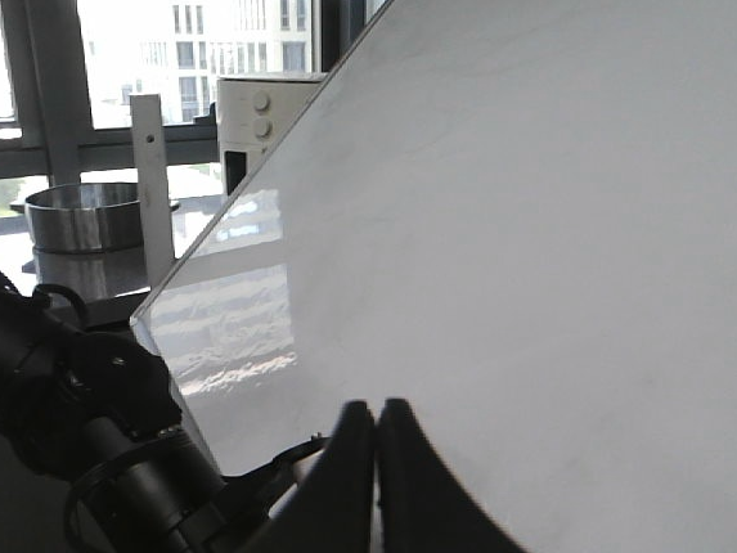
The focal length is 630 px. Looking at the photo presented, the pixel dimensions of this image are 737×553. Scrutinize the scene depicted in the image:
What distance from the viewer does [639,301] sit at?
0.377 m

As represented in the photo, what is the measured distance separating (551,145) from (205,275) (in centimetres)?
48.5

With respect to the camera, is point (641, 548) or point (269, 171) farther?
point (269, 171)

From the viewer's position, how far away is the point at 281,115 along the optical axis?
127.1 centimetres

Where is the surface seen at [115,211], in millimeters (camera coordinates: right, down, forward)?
(-444, -114, 1118)

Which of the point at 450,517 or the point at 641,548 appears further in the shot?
the point at 641,548

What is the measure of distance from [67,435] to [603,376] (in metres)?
0.287

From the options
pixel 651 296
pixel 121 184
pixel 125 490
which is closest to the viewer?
pixel 125 490

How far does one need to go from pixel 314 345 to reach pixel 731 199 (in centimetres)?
35.0

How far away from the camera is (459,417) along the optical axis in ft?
1.374

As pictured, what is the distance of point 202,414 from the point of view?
0.630 meters

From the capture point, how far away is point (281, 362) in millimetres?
594

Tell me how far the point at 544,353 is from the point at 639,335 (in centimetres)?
6.0

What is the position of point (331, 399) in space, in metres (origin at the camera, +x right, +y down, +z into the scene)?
(-0.030, 0.100, 0.516)

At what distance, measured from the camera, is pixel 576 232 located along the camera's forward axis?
440mm

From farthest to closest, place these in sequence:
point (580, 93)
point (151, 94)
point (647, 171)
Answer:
point (151, 94)
point (580, 93)
point (647, 171)

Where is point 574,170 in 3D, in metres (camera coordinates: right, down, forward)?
(0.156, -0.080, 0.474)

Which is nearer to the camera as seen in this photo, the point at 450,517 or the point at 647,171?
the point at 450,517

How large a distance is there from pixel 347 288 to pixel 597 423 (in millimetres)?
288

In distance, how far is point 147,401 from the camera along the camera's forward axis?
32.8cm

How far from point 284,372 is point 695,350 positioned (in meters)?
0.355

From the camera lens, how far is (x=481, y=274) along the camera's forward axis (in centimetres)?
48.1

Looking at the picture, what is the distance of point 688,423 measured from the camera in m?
0.319
